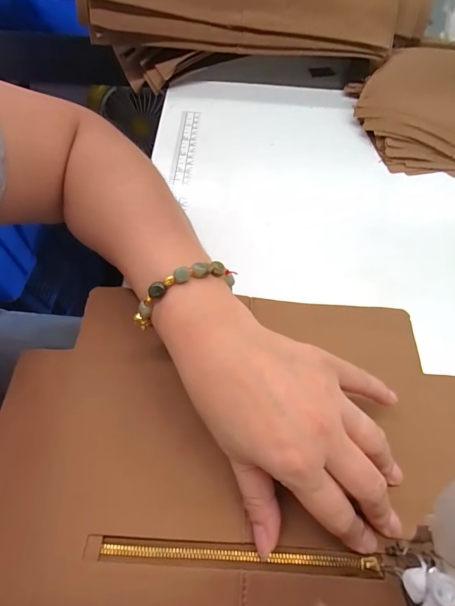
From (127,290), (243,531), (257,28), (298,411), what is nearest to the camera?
(298,411)

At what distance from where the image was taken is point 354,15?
1.252 ft

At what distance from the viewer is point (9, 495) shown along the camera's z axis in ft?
0.71

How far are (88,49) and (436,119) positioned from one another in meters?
0.48

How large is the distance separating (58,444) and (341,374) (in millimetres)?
192

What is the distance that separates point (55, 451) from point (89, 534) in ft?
0.18

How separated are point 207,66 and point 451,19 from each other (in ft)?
1.73

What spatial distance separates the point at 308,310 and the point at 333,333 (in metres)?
0.03

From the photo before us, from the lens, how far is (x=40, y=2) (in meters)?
0.43

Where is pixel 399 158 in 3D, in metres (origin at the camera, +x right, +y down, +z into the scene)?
(0.189, -0.160, 0.359)

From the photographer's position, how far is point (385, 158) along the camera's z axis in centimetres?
36.2

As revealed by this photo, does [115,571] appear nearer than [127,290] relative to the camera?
Yes

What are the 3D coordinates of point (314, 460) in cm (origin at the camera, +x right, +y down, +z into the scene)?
(4.5, 8.1, 17.5)

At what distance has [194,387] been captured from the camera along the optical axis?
197mm

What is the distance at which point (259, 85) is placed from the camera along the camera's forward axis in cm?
42.0

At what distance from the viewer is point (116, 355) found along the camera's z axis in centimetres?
25.6

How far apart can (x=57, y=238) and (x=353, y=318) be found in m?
0.70

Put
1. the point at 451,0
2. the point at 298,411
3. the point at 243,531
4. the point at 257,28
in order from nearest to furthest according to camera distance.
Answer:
the point at 298,411 < the point at 243,531 < the point at 257,28 < the point at 451,0

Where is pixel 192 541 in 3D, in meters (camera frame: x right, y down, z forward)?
(-0.021, 0.142, 0.206)

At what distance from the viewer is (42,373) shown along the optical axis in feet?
0.83

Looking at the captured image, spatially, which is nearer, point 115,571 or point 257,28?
point 115,571

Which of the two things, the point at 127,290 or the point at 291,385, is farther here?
the point at 127,290

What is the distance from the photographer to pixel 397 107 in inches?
14.57
